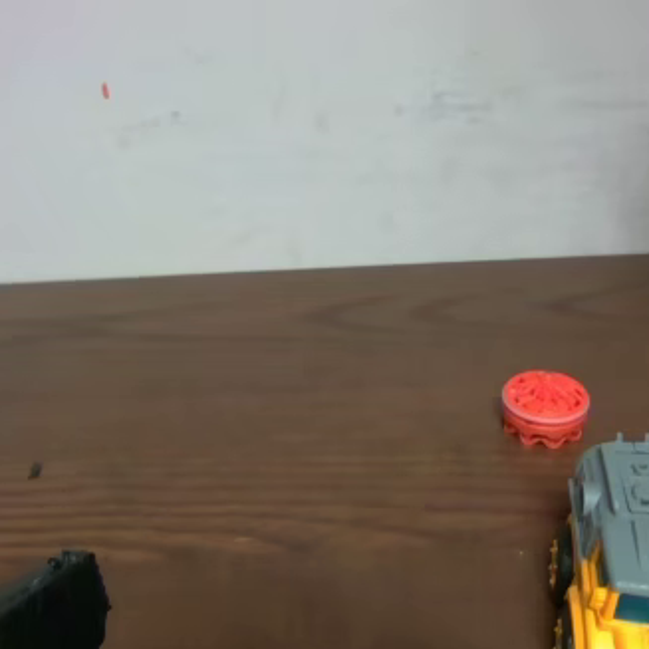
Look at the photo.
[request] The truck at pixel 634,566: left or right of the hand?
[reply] I'd say right.
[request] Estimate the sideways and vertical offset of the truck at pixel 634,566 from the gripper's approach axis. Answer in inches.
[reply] Go 3.2in to the right and 3.6in down.
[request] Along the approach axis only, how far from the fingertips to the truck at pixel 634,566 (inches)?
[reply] That'd be 3.9in.
